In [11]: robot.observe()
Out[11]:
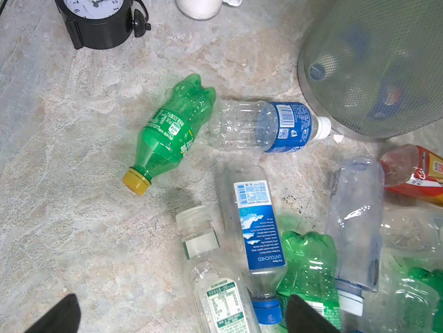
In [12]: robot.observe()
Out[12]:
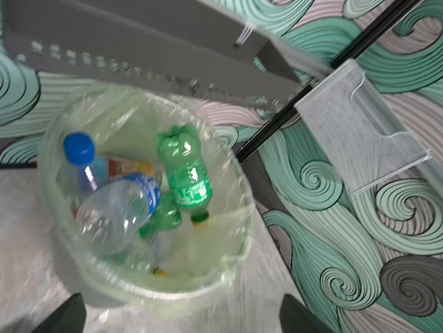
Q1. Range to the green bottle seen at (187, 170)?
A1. 0.305 m

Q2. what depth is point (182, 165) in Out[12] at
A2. 0.304 m

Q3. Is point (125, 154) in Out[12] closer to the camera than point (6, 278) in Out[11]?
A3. no

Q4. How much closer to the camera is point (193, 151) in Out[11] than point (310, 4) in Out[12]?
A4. 0.169 m

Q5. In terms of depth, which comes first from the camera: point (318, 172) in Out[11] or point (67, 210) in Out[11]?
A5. point (67, 210) in Out[11]

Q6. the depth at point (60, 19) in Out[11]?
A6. 0.315 m

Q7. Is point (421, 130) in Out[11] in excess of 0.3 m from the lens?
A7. yes

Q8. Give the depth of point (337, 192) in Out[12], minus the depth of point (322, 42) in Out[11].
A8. 0.334 m

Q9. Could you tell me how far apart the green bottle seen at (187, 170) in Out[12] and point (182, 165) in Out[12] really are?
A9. 0.009 m

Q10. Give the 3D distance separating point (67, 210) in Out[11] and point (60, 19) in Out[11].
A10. 0.286 m

